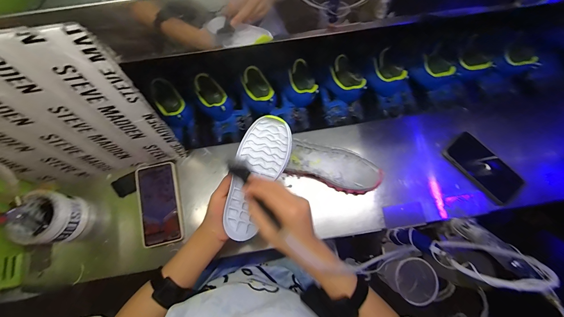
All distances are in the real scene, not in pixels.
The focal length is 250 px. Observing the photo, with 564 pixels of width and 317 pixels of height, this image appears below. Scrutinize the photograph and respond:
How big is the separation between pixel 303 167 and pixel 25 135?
18.86 inches

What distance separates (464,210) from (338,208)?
0.908 ft

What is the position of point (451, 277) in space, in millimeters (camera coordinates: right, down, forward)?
(380, 268, 559)

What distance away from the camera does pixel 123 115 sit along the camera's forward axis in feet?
1.316

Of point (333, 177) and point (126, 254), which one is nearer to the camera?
point (333, 177)

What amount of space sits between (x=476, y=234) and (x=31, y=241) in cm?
80.1

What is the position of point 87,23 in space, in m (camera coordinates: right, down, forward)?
(-0.209, -0.145, 0.267)

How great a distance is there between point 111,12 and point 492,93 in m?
0.793

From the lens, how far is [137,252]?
83.5 centimetres

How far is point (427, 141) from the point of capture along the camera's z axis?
57.6 cm

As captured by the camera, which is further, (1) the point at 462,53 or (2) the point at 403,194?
(1) the point at 462,53

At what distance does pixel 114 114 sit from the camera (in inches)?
15.52

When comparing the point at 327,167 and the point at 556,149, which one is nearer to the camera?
the point at 327,167

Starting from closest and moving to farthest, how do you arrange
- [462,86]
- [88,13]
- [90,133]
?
[88,13], [90,133], [462,86]

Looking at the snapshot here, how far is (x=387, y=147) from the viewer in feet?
1.925

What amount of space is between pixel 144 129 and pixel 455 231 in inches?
24.86

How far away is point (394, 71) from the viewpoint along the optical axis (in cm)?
58.4

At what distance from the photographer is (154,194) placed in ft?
1.712

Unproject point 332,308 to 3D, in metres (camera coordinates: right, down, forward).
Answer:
(0.071, 0.211, 0.352)

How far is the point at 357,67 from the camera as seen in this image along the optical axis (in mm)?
597

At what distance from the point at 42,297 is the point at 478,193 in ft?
3.183

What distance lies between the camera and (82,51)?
0.291 m

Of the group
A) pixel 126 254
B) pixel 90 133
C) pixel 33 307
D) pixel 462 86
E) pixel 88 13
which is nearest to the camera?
pixel 88 13
